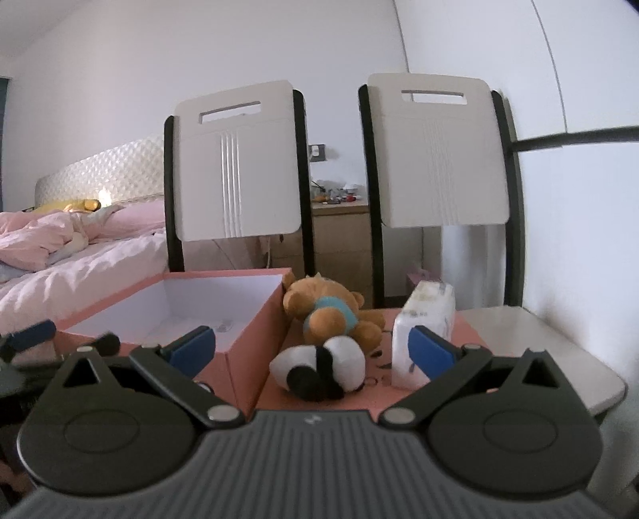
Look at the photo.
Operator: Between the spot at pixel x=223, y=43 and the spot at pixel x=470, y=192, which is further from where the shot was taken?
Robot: the spot at pixel x=223, y=43
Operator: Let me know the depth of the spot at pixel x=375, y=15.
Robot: 1.20 meters
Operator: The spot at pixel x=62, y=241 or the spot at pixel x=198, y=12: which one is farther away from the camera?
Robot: the spot at pixel x=198, y=12
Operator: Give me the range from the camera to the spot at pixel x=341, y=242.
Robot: 1.07 meters
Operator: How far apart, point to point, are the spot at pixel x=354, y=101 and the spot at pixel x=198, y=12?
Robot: 1.17 meters
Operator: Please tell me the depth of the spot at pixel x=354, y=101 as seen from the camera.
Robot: 1.34 meters
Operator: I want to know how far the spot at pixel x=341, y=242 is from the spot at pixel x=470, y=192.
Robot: 0.58 meters
